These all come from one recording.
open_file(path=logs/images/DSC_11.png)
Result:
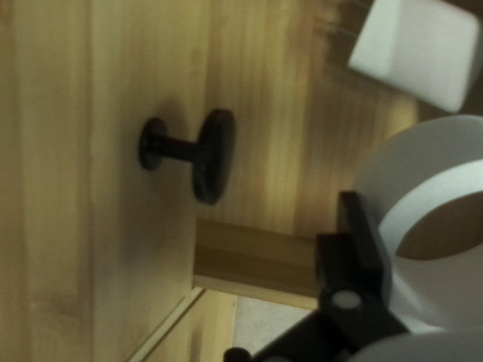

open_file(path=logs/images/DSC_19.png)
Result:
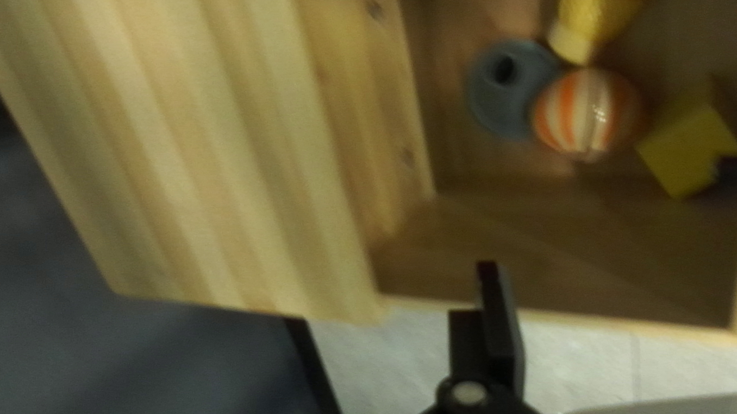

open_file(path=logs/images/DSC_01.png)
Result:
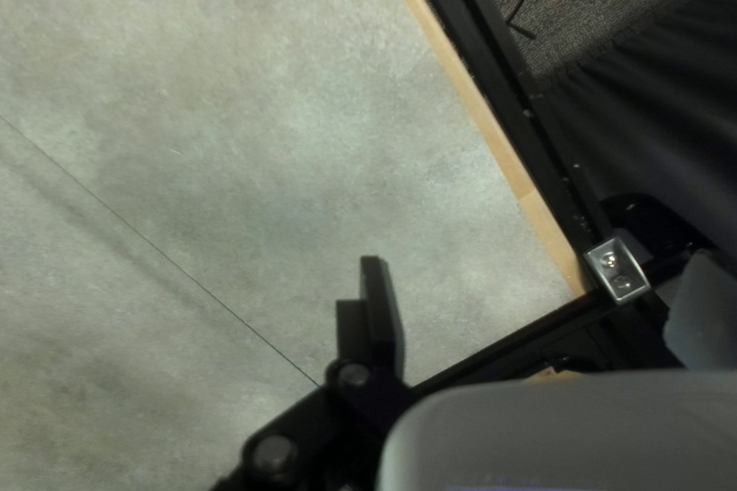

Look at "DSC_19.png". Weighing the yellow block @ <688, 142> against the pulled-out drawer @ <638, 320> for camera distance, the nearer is the pulled-out drawer.
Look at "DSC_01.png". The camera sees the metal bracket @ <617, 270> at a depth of 282 mm.
